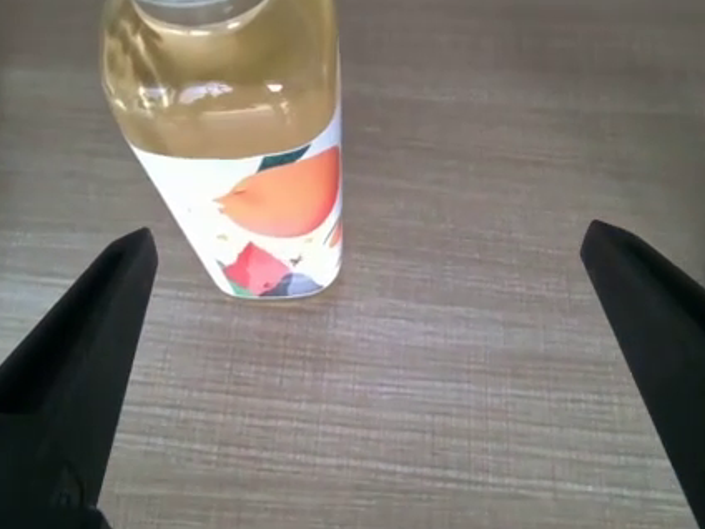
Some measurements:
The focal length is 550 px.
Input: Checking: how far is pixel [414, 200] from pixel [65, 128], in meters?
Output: They're about 0.194 m apart.
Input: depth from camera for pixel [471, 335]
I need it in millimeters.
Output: I'd say 254 mm.
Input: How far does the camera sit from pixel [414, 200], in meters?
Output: About 0.280 m.
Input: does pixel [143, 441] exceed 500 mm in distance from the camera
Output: nope
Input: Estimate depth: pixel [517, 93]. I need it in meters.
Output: It's 0.309 m away.
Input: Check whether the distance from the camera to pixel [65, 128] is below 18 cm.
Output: nope
